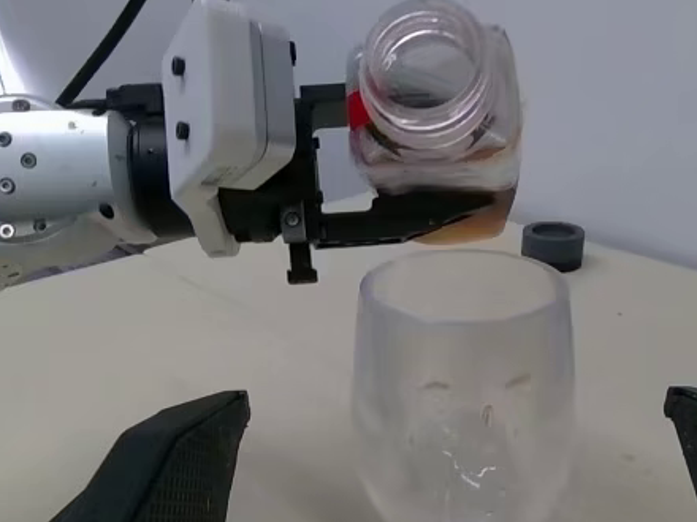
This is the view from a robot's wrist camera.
Q1. check: width of the bottle at x=433, y=90 < 0.03 m? Reply YES or NO.
A1. NO

Q2. How far from the camera would you say the bottle at x=433, y=90 is? Tell me briefly.
A2. 0.191 m or so.

